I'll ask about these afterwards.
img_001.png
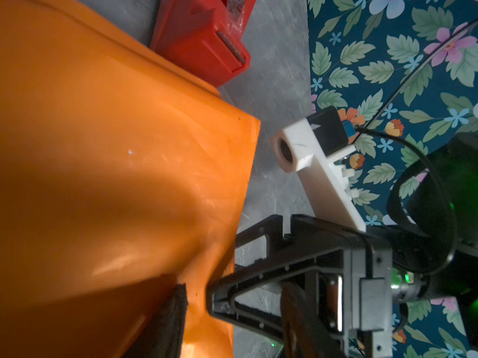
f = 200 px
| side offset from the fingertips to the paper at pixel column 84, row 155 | Left: 5.1 cm. |
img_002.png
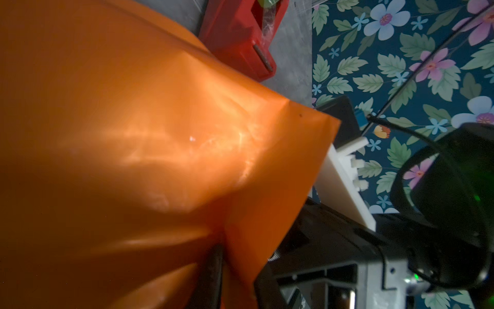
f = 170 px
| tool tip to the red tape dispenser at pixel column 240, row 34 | 15.0 cm. |
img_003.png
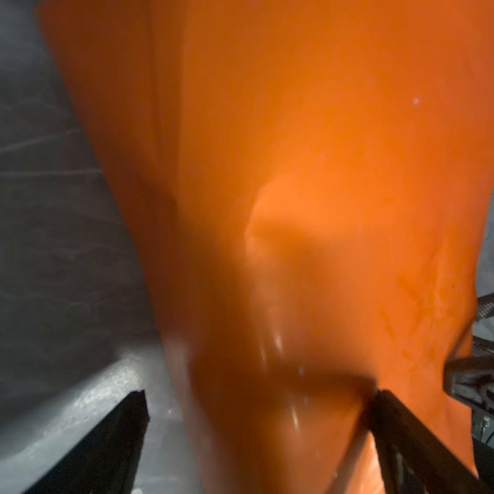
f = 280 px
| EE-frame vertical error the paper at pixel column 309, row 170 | Up: 7.5 cm. |
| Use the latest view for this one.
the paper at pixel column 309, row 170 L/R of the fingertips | Right. |
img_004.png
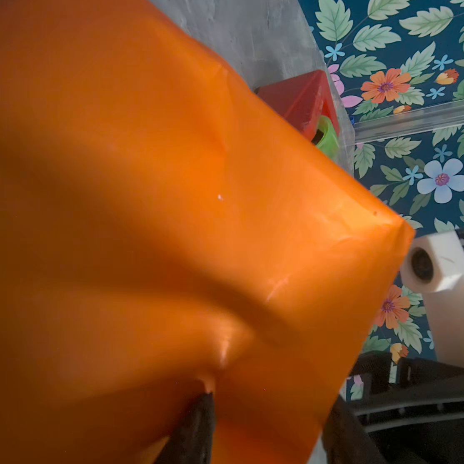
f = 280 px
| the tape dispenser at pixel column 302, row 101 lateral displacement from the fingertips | Right: 2.8 cm. |
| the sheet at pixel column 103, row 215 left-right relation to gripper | Left. |
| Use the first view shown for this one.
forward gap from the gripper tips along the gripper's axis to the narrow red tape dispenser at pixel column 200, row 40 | 10.3 cm. |
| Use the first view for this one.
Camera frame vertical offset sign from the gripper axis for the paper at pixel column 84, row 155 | Up. |
